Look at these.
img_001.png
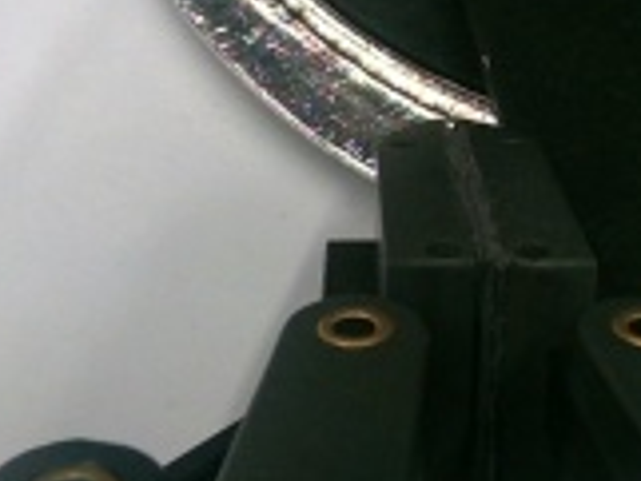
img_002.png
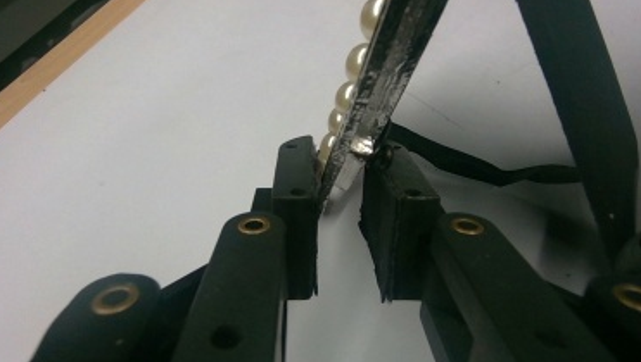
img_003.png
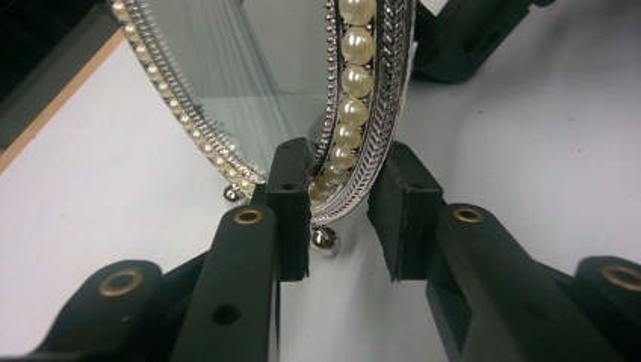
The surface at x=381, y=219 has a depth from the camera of 9.7 centimeters.
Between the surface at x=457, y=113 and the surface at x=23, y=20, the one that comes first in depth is the surface at x=457, y=113.
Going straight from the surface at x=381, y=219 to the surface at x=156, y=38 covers 11.8 centimeters.
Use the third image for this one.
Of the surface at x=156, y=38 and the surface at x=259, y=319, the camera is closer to the surface at x=259, y=319.
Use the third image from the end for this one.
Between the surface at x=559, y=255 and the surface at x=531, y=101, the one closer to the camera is the surface at x=559, y=255.
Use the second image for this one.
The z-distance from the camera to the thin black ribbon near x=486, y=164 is 16.5 centimeters.
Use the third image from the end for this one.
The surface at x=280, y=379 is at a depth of 6.9 centimeters.
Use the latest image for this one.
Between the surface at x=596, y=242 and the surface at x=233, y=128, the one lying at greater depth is the surface at x=233, y=128.
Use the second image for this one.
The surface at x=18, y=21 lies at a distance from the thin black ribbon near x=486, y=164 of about 190.1 centimeters.
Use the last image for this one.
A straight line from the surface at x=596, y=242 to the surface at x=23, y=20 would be 201.8 centimeters long.
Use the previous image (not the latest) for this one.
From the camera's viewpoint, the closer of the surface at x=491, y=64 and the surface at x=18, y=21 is the surface at x=491, y=64.
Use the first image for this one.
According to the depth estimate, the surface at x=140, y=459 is 6.5 centimeters from the camera.
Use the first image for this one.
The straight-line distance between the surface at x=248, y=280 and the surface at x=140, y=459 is 5.0 centimeters.
